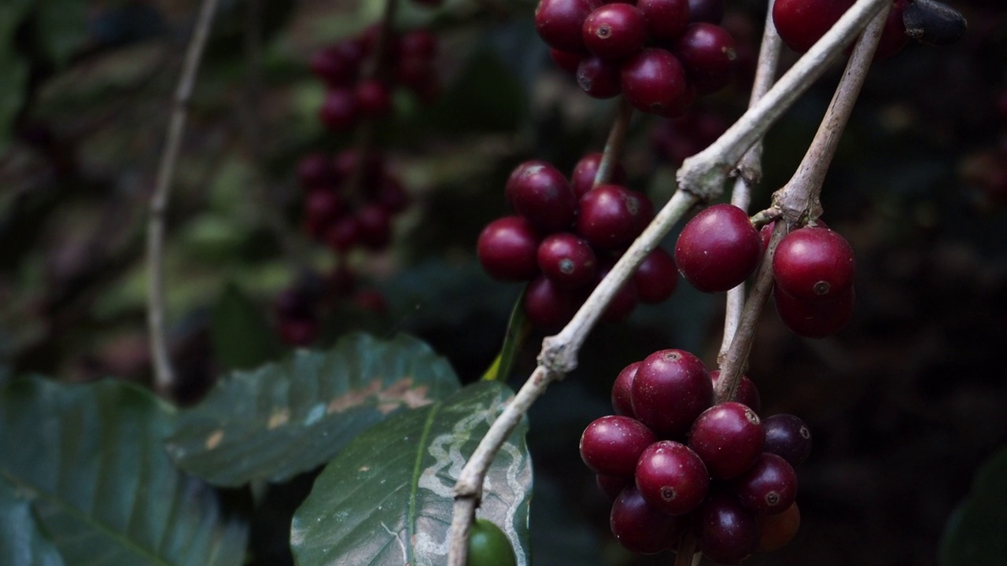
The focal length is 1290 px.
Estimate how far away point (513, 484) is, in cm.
22.2
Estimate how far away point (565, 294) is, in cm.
24.9
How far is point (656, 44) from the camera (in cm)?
24.4
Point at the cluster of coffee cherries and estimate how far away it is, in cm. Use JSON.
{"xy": [695, 462], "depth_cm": 20.0}
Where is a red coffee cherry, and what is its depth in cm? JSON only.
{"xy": [813, 264], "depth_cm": 19.8}
